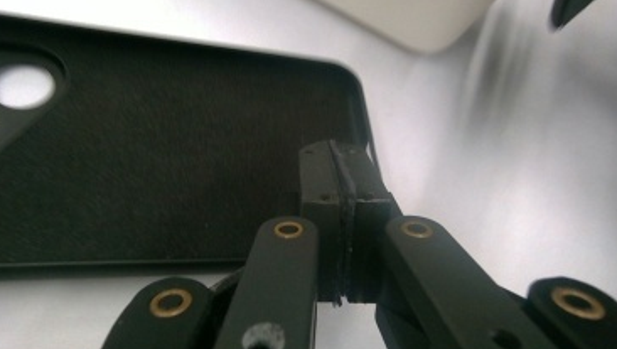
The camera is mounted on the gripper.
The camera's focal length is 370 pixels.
Could you estimate how far the surface at (434, 88) is from the camera? Measure in cm. Round it. -> From where the picture was taken, the surface at (434, 88) is about 17cm away.
Could you estimate how far the surface at (48, 58) is from the camera? Measure in cm. Round it. -> From where the picture was taken, the surface at (48, 58) is about 12cm away.
Could you estimate how far the surface at (0, 73) is from the camera? Measure in cm. Round it. -> From where the picture was taken, the surface at (0, 73) is about 11cm away.
Could you estimate how far the surface at (609, 172) is from the camera? Measure in cm. Round it. -> From where the picture was taken, the surface at (609, 172) is about 18cm away.
Could you estimate how far the surface at (59, 142) is from the camera? Measure in cm. Round it. -> From where the picture was taken, the surface at (59, 142) is about 10cm away.
Could you estimate how far the surface at (450, 194) is from the camera? Measure in cm. Round it. -> From where the picture was taken, the surface at (450, 194) is about 14cm away.
Depth reading at the surface at (71, 260)? Measure in cm. Round it. -> Relative to the camera, the surface at (71, 260) sits at a depth of 9cm.
